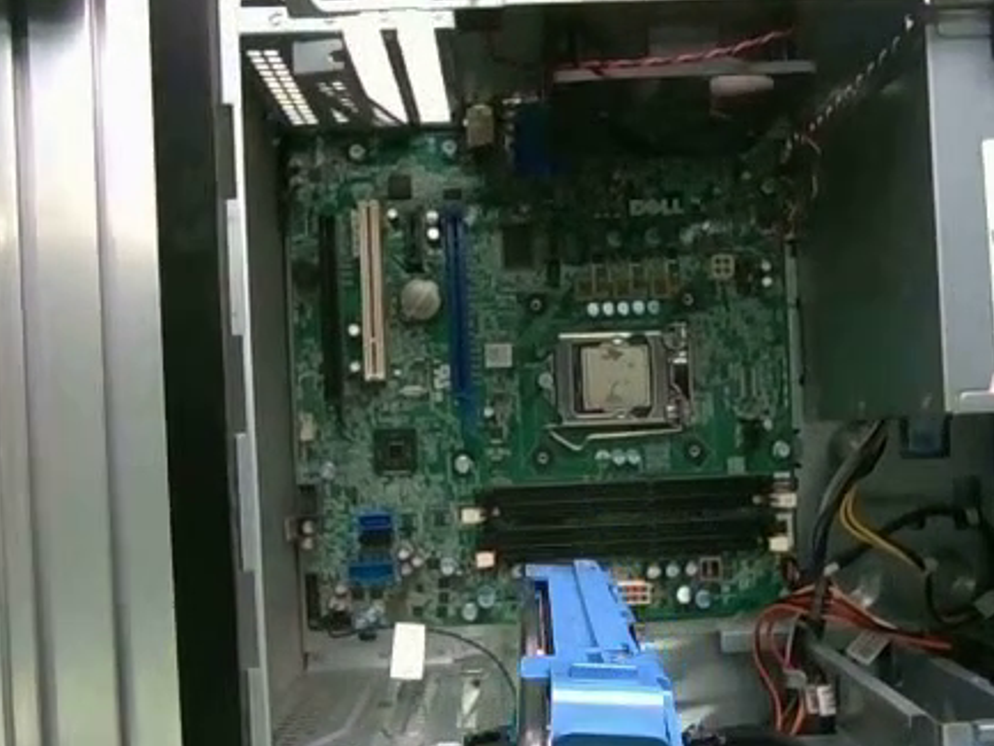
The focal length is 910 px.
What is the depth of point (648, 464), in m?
0.450
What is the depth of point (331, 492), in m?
0.445
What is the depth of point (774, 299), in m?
0.453
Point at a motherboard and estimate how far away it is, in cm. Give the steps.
Pixel: (542, 363)
Edges: (294, 385), (789, 368)
Size in pixels = √((789 − 294)² + (385 − 368)²) = 495 px
Real size ≈ 24.5 cm
Distance from the camera = focal length × real size ÷ size in pixels = 910 × 24.5 ÷ 495 = 45.0 cm
